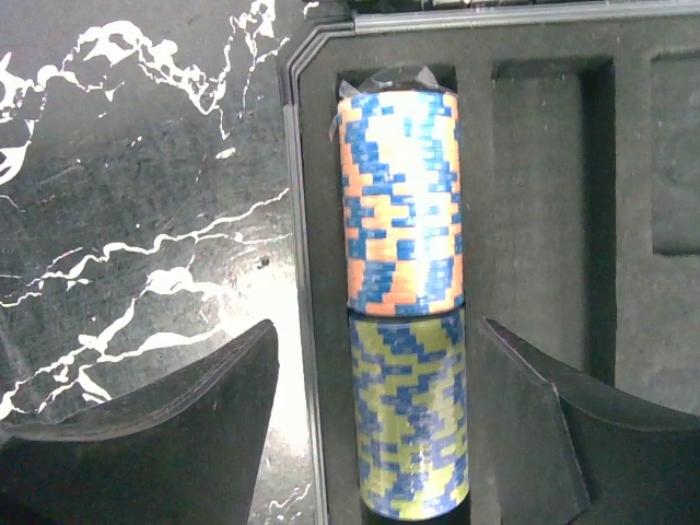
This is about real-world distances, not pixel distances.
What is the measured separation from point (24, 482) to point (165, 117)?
0.629 feet

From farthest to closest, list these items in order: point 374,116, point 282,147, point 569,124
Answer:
1. point 282,147
2. point 569,124
3. point 374,116

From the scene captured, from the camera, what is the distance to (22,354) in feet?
0.760

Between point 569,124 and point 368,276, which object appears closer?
point 368,276

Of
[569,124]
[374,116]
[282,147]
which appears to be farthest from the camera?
[282,147]

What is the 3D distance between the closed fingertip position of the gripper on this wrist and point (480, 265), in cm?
4.1

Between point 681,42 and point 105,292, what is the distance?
0.249 meters

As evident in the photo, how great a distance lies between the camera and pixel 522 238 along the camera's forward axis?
0.176 meters

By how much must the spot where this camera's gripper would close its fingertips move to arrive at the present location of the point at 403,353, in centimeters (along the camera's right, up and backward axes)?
(0.8, -0.8, 0.2)

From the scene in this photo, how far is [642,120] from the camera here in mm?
150

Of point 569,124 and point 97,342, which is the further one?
point 97,342

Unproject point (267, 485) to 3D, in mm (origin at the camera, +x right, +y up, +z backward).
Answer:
(-39, -107, -230)

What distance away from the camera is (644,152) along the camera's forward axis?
0.151 m

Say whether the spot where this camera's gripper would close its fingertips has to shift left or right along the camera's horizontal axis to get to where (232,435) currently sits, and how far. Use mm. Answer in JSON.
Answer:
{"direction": "left", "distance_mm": 33}

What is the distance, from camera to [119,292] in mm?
224

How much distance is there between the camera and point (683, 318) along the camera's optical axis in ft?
0.503

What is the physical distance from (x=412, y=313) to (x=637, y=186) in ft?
0.286

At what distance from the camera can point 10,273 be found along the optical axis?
22.7 cm

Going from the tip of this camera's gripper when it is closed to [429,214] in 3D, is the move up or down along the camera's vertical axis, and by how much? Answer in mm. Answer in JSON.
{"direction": "up", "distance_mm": 35}

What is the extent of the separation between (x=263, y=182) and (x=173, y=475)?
6.12 inches

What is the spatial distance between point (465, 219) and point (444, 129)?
1.17 inches

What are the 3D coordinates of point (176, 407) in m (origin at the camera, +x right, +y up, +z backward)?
(-0.029, -0.024, -0.081)

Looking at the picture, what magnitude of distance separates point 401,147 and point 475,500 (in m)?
0.127

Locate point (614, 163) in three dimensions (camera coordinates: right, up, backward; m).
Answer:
(0.088, 0.033, -0.152)

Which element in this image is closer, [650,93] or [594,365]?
[650,93]

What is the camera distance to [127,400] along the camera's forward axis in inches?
3.41

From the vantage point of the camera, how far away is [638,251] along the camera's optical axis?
153 millimetres
